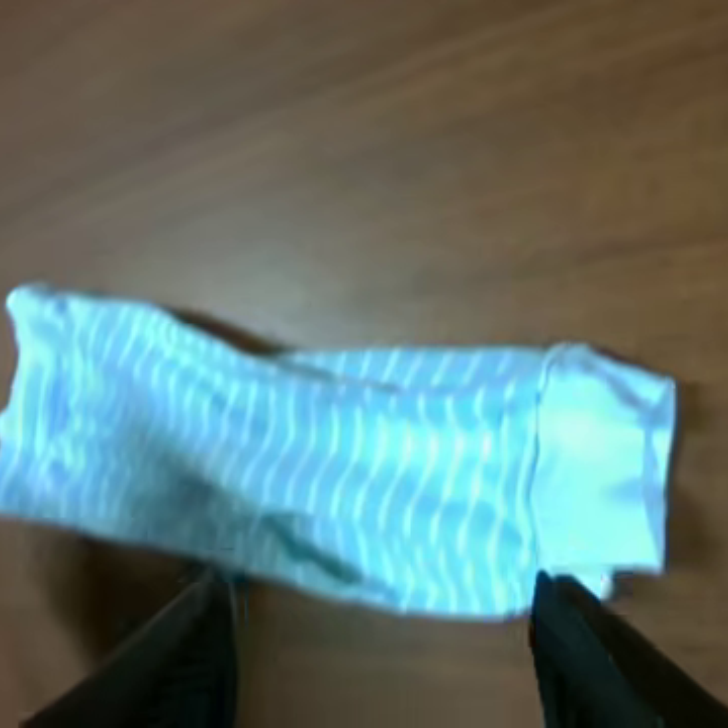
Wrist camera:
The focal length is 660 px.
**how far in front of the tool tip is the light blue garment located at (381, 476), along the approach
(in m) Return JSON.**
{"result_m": 0.135}

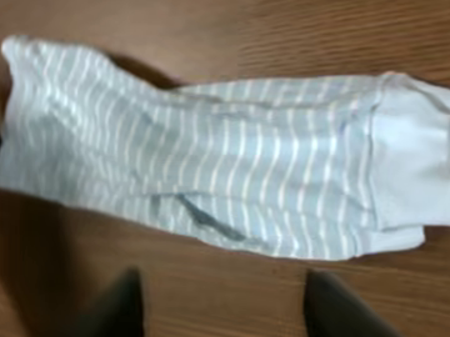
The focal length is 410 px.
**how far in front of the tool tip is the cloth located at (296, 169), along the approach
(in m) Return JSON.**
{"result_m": 0.113}

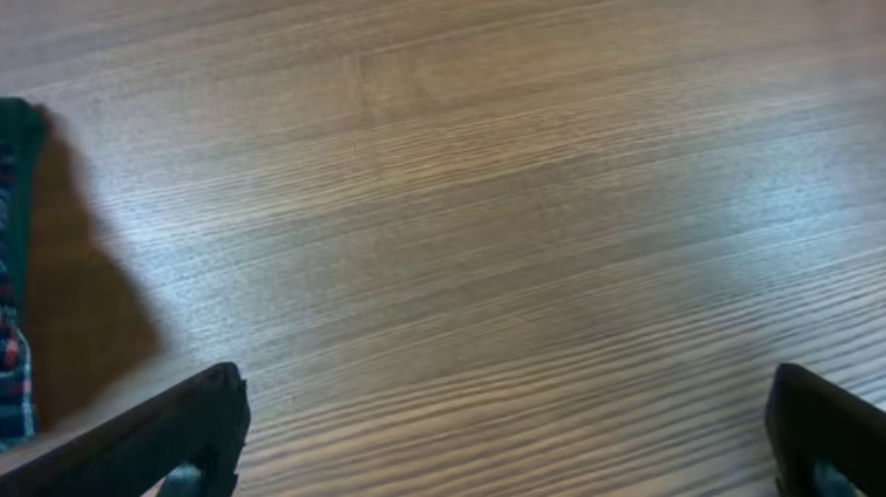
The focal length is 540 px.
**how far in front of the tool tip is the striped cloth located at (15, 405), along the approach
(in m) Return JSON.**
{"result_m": 0.138}

